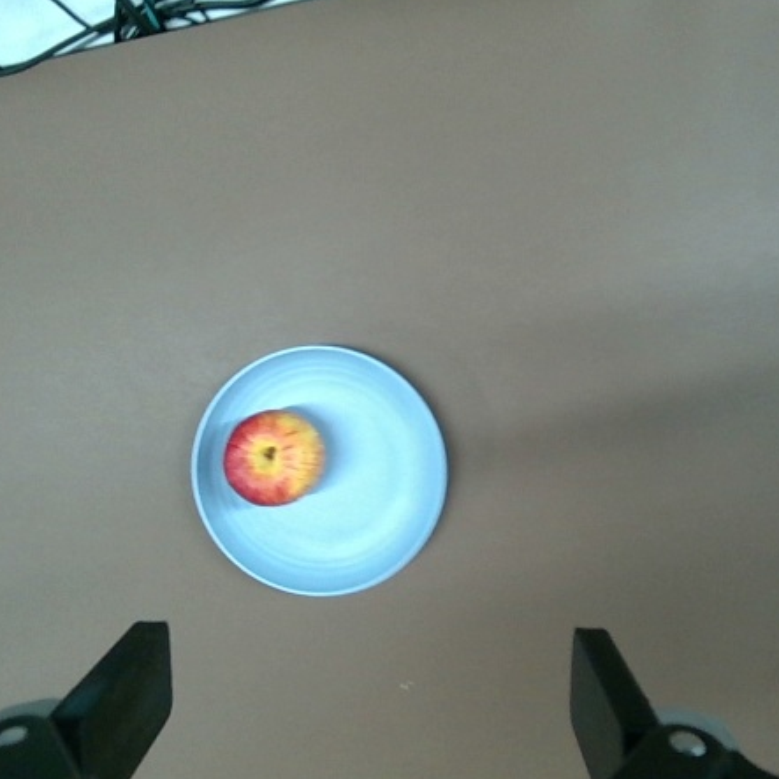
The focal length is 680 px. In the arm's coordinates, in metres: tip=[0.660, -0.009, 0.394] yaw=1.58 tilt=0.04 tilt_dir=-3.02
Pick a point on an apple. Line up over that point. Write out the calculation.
Apple: at (275, 451)
Where the gripper would land: (406, 467)
Gap right in the image ≈ -0.094 m
Gap up in the image ≈ 0.020 m
Image right, in the arm's axes = (cos(yaw), sin(yaw)) = (cos(1.58), sin(1.58)) = (-0.009, 1.000)
Image up, in the arm's axes = (-sin(yaw), cos(yaw)) = (-1.000, -0.009)
Move = gap right · image right + gap up · image up = -0.094 · (-0.009, 1.000) + 0.020 · (-1.000, -0.009) = (-0.019, -0.094) m
Target = tip + move = (0.660, -0.009) + (-0.019, -0.094) = (0.641, -0.103) m
Length of the move = √((-0.019)² + (-0.094)²) = 0.096 m
Already lined up (within 0.02 m)? 0.096 ≥ 0.02, so no
